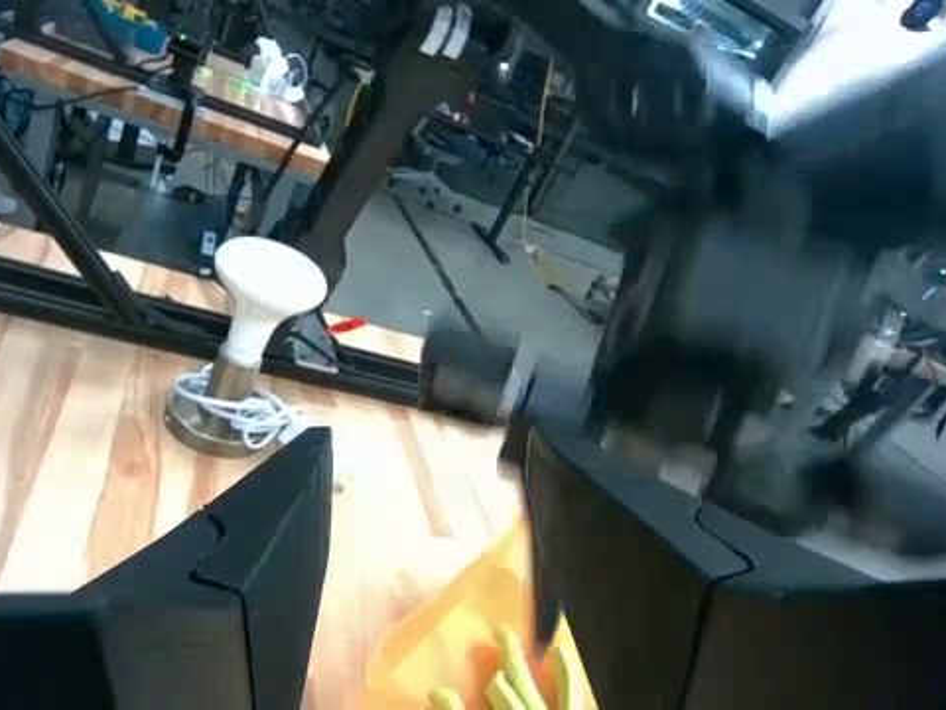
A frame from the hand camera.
Question: Are my fingertips within 76 centimeters of the orange bin at pixel 436,653? Write 1 for yes and 0 for no.
Answer: 1

